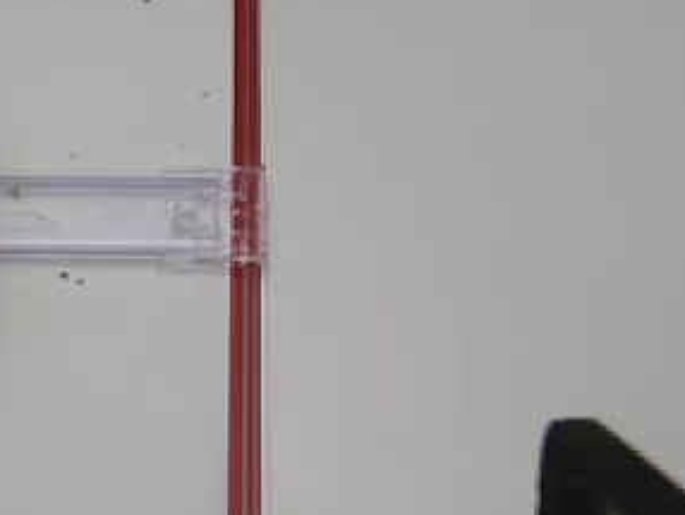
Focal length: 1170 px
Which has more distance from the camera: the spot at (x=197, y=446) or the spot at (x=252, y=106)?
The spot at (x=252, y=106)

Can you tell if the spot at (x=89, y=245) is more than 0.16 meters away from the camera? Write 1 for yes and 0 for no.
1

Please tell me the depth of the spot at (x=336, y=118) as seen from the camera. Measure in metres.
0.438 meters

